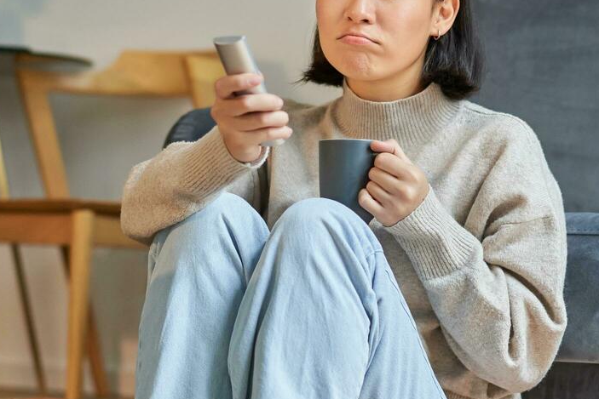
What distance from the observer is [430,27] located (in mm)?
1531

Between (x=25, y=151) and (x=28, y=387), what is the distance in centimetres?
59

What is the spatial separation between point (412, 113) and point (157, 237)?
1.15 ft

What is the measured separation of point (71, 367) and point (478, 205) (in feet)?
4.24

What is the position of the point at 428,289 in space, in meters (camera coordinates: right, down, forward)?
(0.13, 0.09, 1.34)

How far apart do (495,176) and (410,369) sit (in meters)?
0.28

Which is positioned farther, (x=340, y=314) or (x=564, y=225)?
(x=564, y=225)

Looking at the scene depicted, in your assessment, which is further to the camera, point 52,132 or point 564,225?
point 52,132

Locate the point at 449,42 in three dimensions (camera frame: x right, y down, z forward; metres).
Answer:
(0.18, -0.19, 1.57)

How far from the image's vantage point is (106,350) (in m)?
3.09

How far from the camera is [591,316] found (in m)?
1.53

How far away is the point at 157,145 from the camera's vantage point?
3061 mm

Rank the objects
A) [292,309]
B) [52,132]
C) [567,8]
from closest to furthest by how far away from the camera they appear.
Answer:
[292,309]
[567,8]
[52,132]

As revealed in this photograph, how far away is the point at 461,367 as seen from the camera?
4.72 feet

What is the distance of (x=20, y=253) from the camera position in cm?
323

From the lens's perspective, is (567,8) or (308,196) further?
(567,8)

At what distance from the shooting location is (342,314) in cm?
120

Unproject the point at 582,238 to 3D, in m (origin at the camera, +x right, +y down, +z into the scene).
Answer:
(0.35, 0.05, 1.58)

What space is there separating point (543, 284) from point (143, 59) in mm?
1685

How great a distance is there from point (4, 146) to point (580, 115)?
169 cm

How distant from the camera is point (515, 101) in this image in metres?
2.11

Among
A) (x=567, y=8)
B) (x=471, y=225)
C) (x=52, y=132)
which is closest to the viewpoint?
(x=471, y=225)

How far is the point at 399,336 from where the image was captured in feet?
4.13
